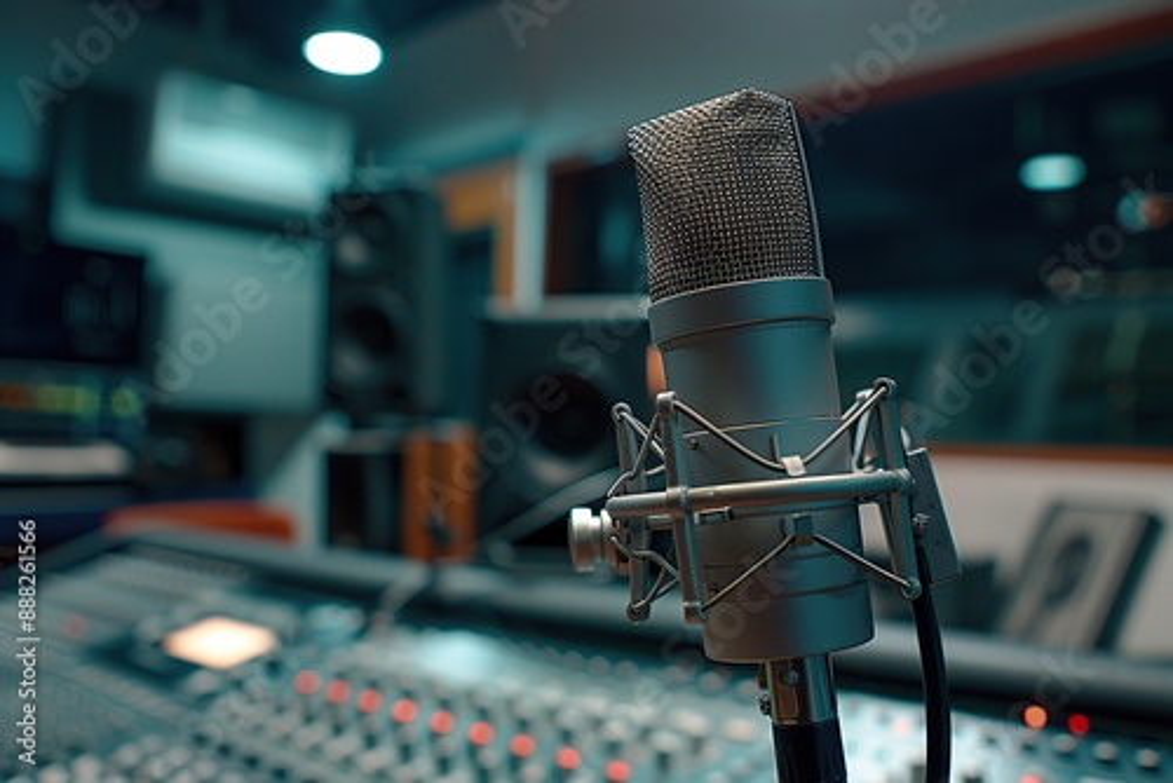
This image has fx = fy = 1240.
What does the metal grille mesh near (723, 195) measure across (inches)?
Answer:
Around 2in.
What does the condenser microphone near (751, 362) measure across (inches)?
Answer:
Around 2in.
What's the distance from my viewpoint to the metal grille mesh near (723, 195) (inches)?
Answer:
Around 16in.
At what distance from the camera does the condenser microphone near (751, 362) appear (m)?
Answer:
Around 0.40m.
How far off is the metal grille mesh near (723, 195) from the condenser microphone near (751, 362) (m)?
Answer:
Around 0.06m.
